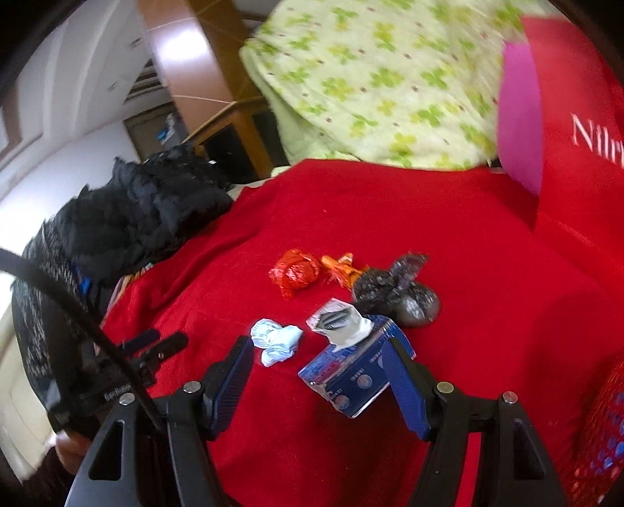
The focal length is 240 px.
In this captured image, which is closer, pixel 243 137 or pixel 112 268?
pixel 112 268

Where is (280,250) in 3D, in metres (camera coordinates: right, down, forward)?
(-0.073, -0.051, 0.492)

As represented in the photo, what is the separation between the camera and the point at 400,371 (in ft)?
0.306

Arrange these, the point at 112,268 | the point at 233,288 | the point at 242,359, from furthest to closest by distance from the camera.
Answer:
the point at 112,268 → the point at 233,288 → the point at 242,359

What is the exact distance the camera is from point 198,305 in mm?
444

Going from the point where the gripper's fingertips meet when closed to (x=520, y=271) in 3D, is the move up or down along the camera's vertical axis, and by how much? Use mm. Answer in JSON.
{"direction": "up", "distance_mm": 41}

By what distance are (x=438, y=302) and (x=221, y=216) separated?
2.439 feet

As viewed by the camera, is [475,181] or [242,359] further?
[475,181]

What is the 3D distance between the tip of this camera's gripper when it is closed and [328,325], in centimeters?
6.8

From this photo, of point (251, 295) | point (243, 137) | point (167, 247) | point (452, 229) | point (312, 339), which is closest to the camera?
point (312, 339)

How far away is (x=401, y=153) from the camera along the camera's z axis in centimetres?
67.1

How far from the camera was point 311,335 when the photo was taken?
0.942ft

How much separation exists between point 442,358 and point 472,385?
0.138ft

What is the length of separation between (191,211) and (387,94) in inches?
30.84

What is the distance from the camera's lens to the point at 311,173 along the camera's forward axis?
0.634 metres

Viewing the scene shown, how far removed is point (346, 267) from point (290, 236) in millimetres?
236

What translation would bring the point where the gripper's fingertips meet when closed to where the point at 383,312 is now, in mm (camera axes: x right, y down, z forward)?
(61, -3, 82)

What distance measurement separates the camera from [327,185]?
0.609 meters

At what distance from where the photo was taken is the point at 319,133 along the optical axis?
35.17 inches

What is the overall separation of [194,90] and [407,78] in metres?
0.935

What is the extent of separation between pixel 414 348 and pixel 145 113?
523.5cm

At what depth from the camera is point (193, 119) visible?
0.894 m

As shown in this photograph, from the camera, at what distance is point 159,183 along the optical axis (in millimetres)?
609

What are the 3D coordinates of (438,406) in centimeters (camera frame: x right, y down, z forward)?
(4.5, 4.8, 6.9)

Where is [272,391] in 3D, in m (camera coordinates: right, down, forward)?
(-0.049, 0.130, 0.243)

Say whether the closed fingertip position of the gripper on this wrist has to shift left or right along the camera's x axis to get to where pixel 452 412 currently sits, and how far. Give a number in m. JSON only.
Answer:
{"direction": "right", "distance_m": 0.045}
